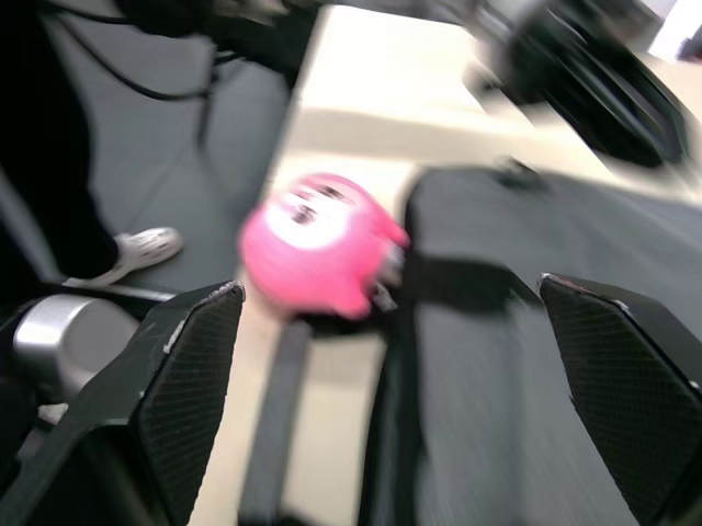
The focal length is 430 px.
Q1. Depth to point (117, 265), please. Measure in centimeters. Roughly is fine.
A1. 102

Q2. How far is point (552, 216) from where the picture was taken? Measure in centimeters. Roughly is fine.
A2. 28

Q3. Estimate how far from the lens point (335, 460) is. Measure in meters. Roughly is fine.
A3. 0.20

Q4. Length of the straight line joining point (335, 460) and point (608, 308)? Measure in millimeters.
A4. 162

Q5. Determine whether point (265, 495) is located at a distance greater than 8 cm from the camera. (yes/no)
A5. yes

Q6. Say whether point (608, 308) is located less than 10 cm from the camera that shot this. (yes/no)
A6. yes

